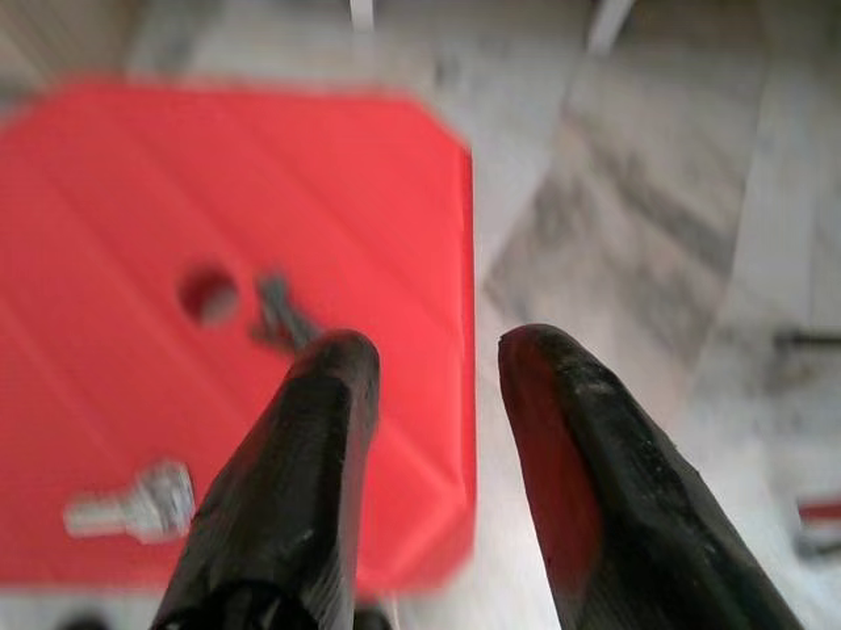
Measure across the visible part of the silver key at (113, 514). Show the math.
Actual size ≈ 5.3 cm
Opposite edges: (64, 527), (191, 495)
Size in pixels = √((191 - 64)² + (527 - 495)²) = 131 px
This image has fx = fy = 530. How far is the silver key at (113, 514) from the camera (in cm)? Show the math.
Distance from the camera = focal length · actual size / size in pixels = 530 · 5.3 / 131 = 21.4 cm
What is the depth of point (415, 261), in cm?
27.5
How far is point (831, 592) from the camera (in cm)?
65.1
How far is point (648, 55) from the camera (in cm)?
91.7
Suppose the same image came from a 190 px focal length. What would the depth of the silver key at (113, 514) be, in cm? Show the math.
Distance from the camera = focal length · actual size / size in pixels = 190 · 5.3 / 131 = 7.7 cm
